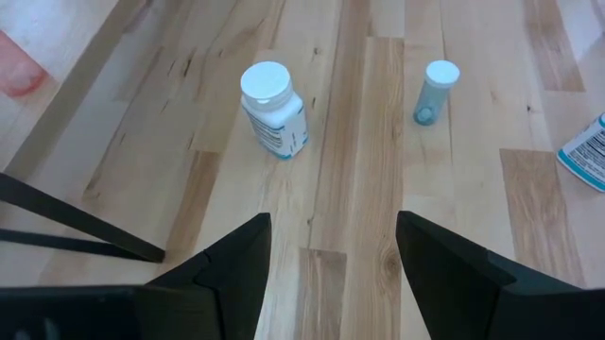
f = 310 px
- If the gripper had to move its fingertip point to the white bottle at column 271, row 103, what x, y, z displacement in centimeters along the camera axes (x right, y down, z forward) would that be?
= [-3.6, -7.2, 12.3]
